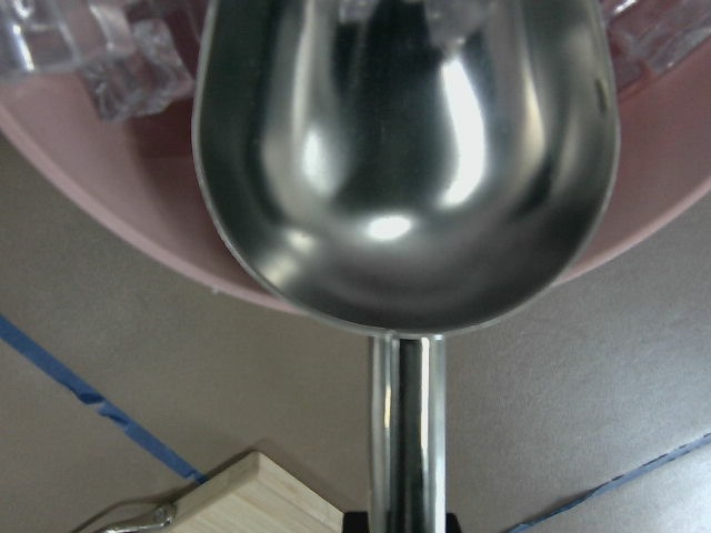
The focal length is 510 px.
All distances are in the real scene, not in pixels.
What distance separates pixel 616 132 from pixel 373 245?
65 mm

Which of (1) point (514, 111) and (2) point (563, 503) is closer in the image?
(1) point (514, 111)

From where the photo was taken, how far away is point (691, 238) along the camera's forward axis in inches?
10.40

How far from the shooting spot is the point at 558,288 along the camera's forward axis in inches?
10.53

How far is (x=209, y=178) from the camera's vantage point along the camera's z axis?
0.376 feet

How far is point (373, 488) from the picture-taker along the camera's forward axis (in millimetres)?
111

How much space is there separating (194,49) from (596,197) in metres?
0.102

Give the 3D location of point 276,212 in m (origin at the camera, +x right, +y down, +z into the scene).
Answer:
(-0.018, -0.012, 0.114)

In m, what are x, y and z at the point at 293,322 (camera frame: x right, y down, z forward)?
(-0.031, 0.029, 0.253)

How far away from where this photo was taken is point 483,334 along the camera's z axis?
0.275 m

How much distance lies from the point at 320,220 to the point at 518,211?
4.5 cm

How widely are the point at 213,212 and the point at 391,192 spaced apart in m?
0.040

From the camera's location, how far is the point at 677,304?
0.287m

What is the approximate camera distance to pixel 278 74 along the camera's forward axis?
0.109m

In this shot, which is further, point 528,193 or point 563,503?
point 563,503

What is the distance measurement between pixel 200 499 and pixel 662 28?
0.306m

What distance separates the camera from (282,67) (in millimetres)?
108

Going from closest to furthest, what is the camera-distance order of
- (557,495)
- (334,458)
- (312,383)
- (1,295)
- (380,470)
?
(380,470)
(1,295)
(312,383)
(334,458)
(557,495)

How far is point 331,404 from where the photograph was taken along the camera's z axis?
0.937 ft

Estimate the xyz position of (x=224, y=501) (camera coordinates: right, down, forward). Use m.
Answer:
(-0.074, 0.133, 0.287)

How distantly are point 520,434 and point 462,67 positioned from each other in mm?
273

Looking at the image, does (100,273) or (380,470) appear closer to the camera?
(380,470)

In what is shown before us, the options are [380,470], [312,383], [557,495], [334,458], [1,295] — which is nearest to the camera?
[380,470]
